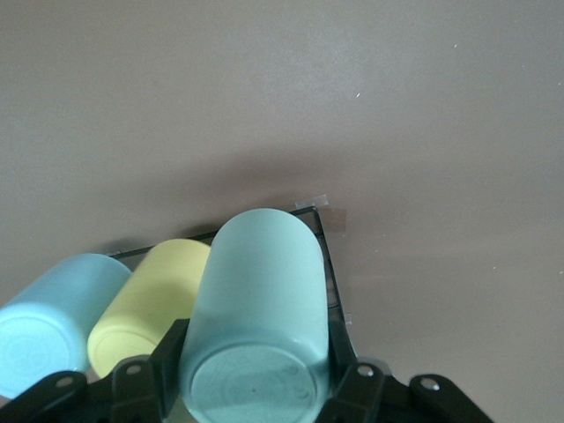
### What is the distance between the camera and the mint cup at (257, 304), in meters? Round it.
Approximately 0.13 m

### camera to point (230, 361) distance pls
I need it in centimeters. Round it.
Approximately 12 cm

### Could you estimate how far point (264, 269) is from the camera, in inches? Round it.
Approximately 6 in

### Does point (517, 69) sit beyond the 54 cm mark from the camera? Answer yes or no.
No

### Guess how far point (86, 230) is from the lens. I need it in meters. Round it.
Approximately 0.34 m

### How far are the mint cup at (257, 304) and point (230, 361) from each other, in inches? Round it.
Approximately 1 in

